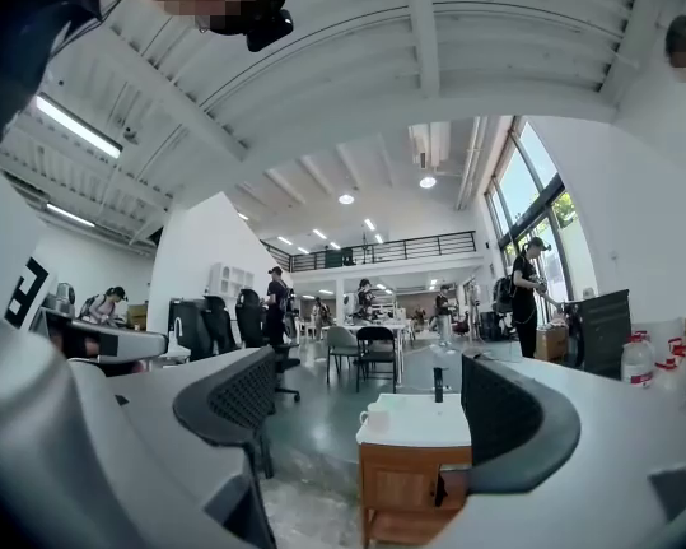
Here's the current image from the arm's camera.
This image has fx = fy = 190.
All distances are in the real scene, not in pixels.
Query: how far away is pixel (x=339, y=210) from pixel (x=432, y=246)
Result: approx. 3.58 m
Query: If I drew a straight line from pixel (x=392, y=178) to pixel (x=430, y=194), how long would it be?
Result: approx. 1.49 m
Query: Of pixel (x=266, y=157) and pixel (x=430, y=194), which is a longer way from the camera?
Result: pixel (x=430, y=194)
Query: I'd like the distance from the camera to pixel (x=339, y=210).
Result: approx. 6.93 m
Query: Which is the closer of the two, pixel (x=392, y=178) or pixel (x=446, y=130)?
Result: pixel (x=446, y=130)
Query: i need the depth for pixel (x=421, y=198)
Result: approx. 6.02 m
